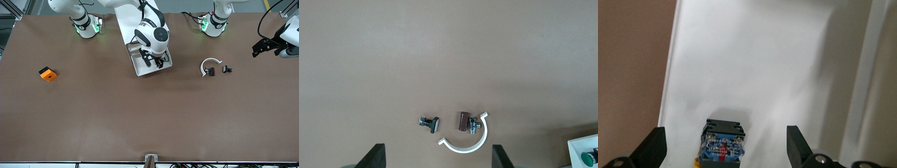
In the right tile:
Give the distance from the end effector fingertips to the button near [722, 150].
~2.1 cm
